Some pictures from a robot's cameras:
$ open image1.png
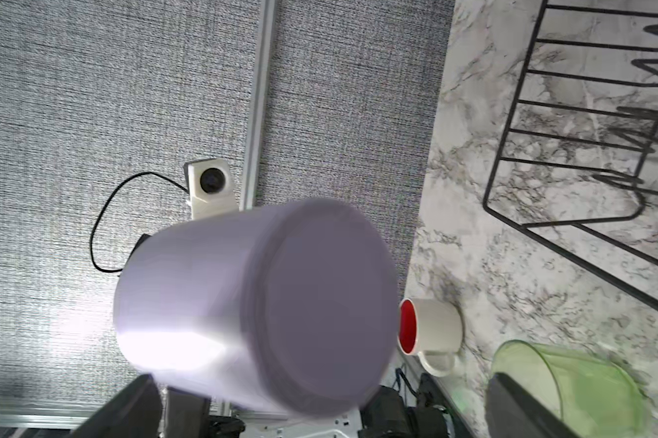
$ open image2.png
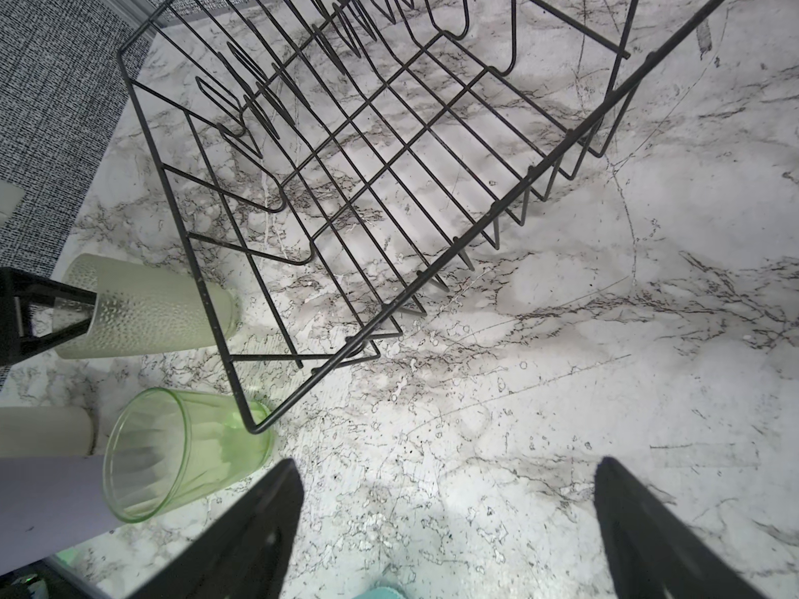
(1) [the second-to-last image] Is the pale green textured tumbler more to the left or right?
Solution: right
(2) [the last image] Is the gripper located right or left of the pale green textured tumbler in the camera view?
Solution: right
